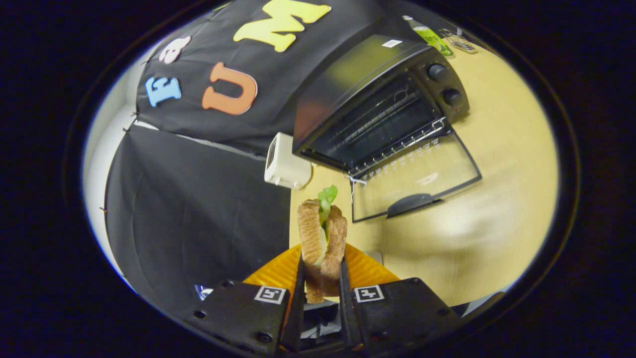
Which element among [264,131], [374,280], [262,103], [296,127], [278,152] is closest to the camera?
[374,280]

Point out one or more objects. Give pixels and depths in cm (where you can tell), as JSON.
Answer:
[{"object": "green bottle", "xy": [433, 37]}, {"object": "white box-like appliance", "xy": [285, 161], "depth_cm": 51.0}, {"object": "toaster oven", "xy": [378, 99]}, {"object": "sandwich", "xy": [322, 238]}, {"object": "orange ridged plate", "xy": [271, 272], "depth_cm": 8.4}]

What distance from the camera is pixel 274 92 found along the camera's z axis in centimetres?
58.5

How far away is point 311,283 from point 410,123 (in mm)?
325

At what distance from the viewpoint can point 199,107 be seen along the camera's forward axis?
57.7cm

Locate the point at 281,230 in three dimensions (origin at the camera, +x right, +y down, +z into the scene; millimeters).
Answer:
(-231, 325, 851)

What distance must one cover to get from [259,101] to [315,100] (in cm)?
50.0

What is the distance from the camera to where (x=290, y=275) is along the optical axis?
8.3cm

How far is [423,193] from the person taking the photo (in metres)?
0.252

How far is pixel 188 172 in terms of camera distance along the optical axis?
671mm

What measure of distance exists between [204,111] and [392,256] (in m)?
1.046

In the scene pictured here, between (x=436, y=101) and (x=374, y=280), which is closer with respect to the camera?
(x=374, y=280)

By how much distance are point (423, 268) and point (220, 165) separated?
102.9cm

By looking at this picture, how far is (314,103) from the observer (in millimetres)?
282

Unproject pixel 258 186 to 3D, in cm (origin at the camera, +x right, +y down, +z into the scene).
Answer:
(-37.9, 3.8, 89.0)

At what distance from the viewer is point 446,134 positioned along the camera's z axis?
0.657 ft

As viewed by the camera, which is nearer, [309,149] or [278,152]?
[309,149]

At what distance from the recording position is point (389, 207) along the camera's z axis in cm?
29.9
